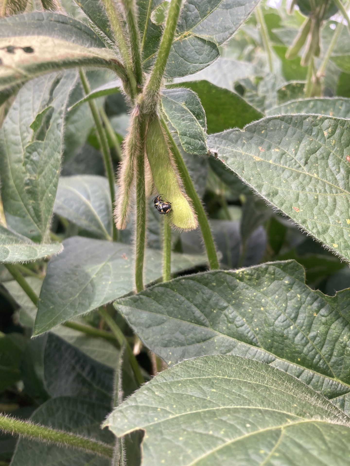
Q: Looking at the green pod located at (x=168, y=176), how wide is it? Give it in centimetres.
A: 1.0 centimetres
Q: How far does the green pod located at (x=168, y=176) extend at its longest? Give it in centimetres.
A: 4.6 centimetres
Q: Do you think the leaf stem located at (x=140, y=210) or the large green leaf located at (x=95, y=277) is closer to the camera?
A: The leaf stem
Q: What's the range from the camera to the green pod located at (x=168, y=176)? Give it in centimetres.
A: 22.4 centimetres
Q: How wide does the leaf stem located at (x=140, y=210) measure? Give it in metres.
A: 0.004 metres
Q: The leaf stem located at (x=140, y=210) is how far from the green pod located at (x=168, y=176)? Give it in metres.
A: 0.021 metres
